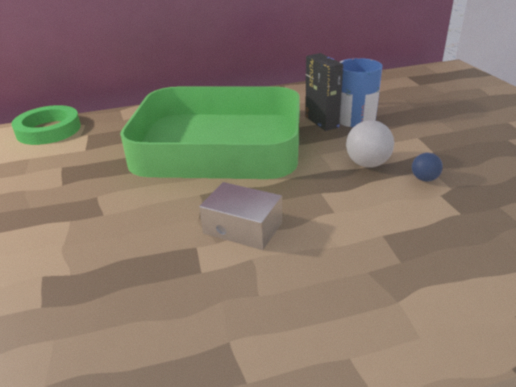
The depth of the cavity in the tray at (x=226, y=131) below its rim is 5 centimetres.
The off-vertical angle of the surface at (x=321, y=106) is 0 deg.
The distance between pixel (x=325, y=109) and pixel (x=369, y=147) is 15 centimetres.
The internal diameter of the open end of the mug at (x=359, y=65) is 7 centimetres.
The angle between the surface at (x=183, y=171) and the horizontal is 90 deg.
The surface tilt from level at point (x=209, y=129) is 0 deg.
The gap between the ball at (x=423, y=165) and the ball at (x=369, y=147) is 3 centimetres.
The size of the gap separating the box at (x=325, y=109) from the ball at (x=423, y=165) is 17 centimetres.
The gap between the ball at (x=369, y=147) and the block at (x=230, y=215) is 16 centimetres.
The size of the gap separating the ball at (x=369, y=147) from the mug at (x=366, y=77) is 9 centimetres.
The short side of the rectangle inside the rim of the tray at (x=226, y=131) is 21 centimetres.
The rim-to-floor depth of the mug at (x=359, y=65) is 9 centimetres.
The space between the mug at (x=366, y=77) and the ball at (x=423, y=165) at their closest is 16 centimetres.
